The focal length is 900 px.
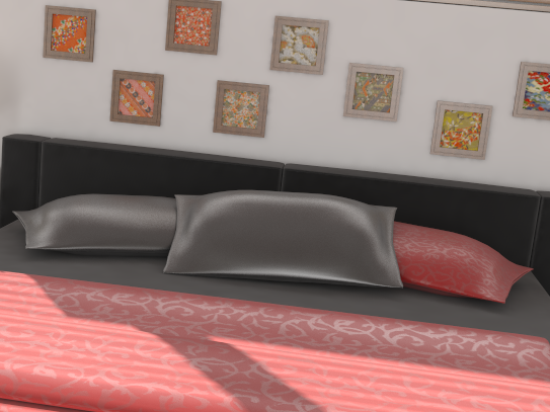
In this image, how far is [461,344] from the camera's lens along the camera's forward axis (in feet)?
7.21

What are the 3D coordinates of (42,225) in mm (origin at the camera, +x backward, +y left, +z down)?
(-2799, 735, 61)

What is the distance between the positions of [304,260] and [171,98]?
1099 millimetres

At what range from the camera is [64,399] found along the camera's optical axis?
1627 millimetres

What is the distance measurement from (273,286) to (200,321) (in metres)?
0.51

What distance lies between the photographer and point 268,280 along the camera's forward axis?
2.72m

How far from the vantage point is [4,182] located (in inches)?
134

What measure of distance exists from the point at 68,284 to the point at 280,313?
563 millimetres

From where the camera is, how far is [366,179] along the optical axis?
3.27m

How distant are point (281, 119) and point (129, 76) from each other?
0.61 m

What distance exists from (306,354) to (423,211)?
1.41 meters

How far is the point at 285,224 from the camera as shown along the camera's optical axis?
2745 mm

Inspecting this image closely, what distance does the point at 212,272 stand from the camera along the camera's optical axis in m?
2.67

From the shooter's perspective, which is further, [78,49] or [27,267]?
[78,49]

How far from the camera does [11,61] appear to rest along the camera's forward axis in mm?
3506

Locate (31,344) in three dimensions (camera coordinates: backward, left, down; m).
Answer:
(-1.84, 0.51, 0.29)

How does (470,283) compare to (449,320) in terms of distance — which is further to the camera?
(470,283)

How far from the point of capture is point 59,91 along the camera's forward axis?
138 inches

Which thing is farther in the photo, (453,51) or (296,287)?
(453,51)

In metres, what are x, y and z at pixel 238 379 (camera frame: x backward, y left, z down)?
(-1.78, 0.07, 0.35)

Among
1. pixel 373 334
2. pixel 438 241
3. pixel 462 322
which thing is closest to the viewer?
pixel 373 334

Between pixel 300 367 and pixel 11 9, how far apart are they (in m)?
2.22

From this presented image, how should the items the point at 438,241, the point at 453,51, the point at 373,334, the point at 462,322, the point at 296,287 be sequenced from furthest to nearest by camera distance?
the point at 453,51 → the point at 438,241 → the point at 296,287 → the point at 462,322 → the point at 373,334
